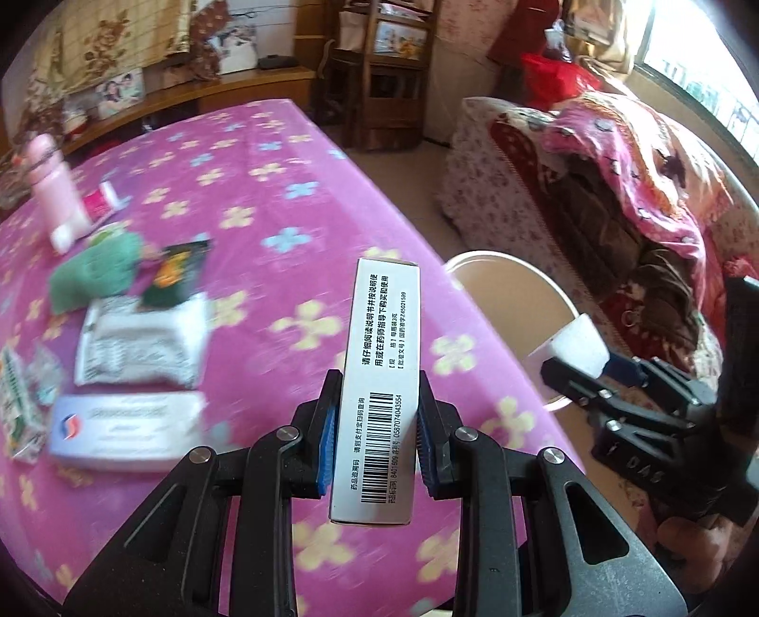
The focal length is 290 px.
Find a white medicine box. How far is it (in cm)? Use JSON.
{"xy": [380, 380], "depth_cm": 10.0}
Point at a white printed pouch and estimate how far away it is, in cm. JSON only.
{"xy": [143, 342], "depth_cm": 16.8}
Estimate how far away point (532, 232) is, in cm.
67.4
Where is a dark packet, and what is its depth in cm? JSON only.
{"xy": [176, 275], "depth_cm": 18.8}
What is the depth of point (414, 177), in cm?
122.8
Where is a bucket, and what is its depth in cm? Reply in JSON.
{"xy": [503, 266], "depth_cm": 44.8}
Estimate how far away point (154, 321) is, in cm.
17.4
